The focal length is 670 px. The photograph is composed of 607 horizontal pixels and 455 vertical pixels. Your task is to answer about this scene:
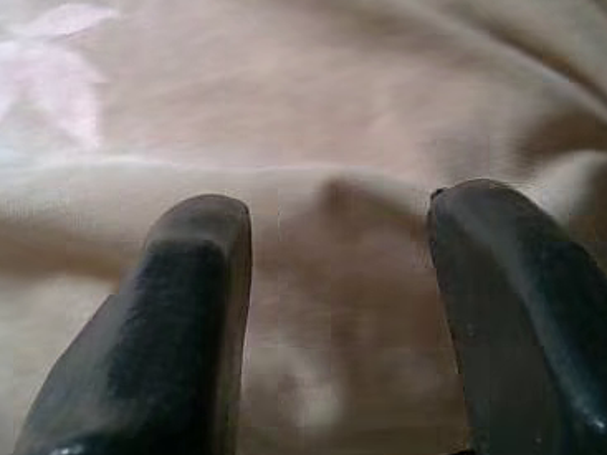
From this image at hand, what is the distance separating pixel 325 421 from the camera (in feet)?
0.413

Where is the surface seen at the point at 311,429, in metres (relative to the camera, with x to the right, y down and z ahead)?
(0.002, 0.038, 0.126)

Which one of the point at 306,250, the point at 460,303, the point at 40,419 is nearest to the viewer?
the point at 40,419

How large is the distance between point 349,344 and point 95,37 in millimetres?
94

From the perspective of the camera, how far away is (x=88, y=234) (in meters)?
0.138

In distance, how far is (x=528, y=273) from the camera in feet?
0.223

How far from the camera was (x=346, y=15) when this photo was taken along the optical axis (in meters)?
0.143

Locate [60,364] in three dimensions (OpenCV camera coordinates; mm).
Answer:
(-23, 13, 63)

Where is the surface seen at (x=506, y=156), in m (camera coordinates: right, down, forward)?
(0.044, -0.015, 0.140)

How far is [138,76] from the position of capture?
152 mm

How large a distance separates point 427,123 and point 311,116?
26 millimetres

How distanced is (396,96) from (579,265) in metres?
0.089

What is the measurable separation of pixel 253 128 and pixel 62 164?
42 millimetres

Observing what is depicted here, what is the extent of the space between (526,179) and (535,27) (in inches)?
1.55

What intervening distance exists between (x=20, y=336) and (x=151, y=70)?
0.065 meters

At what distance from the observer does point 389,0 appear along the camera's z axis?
145 millimetres

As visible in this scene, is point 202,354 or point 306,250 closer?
point 202,354

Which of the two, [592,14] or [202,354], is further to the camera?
[592,14]

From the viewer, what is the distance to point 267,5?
0.149 m

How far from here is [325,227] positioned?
132 millimetres

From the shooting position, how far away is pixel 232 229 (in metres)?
0.084

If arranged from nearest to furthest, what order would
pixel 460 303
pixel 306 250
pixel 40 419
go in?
pixel 40 419 → pixel 460 303 → pixel 306 250

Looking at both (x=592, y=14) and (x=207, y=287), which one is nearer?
(x=207, y=287)
